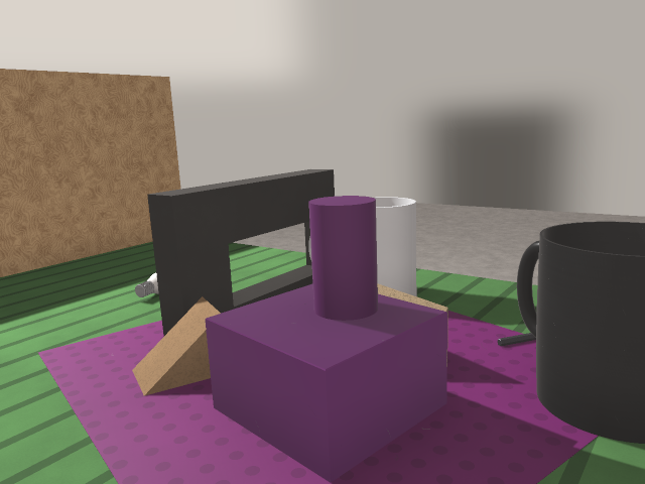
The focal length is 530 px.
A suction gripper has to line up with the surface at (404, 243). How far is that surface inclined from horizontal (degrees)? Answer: Approx. 90°
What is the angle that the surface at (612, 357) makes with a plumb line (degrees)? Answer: Approx. 1°
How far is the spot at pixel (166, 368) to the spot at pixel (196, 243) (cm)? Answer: Approx. 10.1cm
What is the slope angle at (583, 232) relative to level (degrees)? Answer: Approx. 90°
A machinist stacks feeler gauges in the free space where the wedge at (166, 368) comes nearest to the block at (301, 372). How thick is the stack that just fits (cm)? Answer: Approx. 3.3cm
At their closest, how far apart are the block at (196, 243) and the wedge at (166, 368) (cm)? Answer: Approx. 1.4cm
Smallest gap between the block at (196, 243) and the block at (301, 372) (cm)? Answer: Approx. 9.2cm
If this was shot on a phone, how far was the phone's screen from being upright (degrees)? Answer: Approx. 13°
